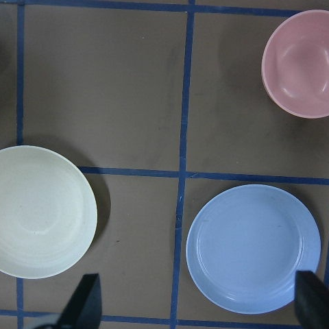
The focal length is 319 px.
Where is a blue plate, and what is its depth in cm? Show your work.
Pixel: (252, 247)
Edge pixels: (210, 300), (294, 196)
Span in pixels = sqrt((294 - 210)^2 + (300 - 196)^2) = 134 px
Actual span: about 20.0 cm
Depth = focal length * actual span / span in pixels = 319 * 20.0 / 134 = 47.6 cm
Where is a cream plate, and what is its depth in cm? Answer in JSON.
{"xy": [29, 212], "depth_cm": 48.3}
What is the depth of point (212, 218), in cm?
48.2
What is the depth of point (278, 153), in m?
0.48
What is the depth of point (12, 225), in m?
0.48
